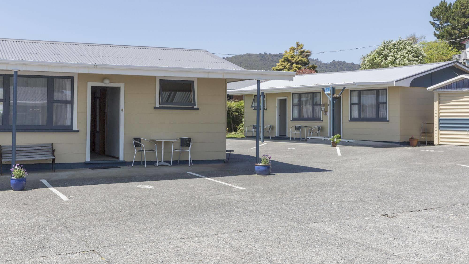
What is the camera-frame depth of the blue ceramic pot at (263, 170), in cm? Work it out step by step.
Edges: (255, 169), (271, 169)
Actual span across the line of sight: about 37.2 cm
Span in pixels = 271 - 255 = 16 px
Focal length: about 470 px
Depth = focal length * actual span / span in pixels = 470 * 37.2 / 16 = 1092.8 cm
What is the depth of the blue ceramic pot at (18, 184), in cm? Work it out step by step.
Edges: (10, 183), (26, 183)
Actual span across the line of sight: about 28.3 cm
Span in pixels = 26 - 10 = 16 px
Depth = focal length * actual span / span in pixels = 470 * 28.3 / 16 = 831.3 cm
